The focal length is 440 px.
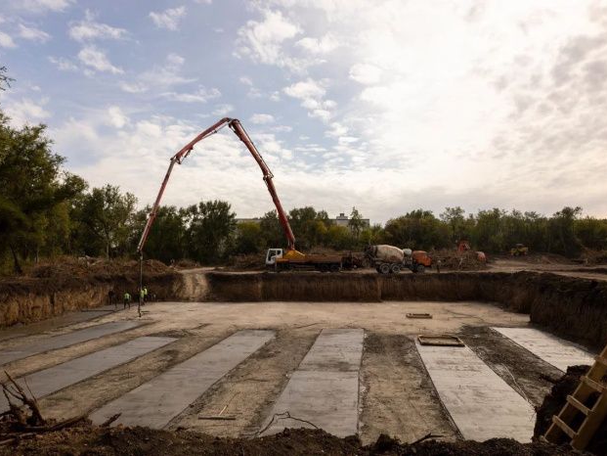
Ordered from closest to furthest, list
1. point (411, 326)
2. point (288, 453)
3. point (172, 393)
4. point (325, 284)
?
point (288, 453) < point (172, 393) < point (411, 326) < point (325, 284)

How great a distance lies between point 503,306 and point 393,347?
14028 millimetres

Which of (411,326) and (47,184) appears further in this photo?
(47,184)

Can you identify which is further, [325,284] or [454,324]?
[325,284]

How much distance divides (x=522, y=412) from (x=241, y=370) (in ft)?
24.3

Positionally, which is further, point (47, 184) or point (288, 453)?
point (47, 184)

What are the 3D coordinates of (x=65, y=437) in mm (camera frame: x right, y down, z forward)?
(-3491, 3081, 6305)

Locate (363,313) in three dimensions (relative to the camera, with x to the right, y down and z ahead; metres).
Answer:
(3.31, 4.78, 24.50)

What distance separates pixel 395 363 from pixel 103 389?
8.44 meters

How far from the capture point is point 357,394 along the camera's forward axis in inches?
418

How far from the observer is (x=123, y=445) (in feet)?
19.9

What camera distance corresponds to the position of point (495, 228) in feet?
180

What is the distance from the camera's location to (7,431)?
6.56m

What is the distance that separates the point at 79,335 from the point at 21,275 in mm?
18386

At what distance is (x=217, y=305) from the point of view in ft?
93.6

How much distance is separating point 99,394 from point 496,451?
938 cm

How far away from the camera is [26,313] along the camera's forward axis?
2261cm

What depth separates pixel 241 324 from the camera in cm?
2108

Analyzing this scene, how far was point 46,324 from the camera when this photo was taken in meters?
22.0

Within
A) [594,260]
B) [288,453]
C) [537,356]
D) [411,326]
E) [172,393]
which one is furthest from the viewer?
[594,260]

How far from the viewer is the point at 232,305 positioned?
28.6m

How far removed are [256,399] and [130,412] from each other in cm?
284

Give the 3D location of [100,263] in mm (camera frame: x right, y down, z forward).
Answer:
(-18043, 3173, 38174)
